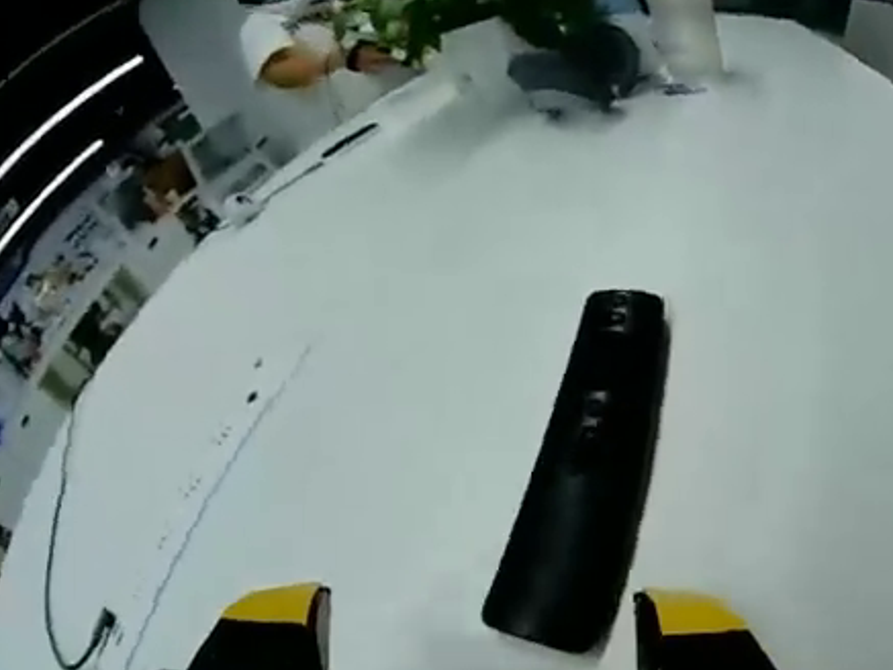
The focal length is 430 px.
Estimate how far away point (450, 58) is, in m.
0.445
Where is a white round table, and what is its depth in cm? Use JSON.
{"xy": [834, 260], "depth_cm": 17.5}
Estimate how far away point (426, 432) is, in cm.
19.8
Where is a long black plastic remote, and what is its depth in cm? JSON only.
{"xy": [583, 466], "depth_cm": 14.7}
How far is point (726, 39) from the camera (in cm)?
54.8
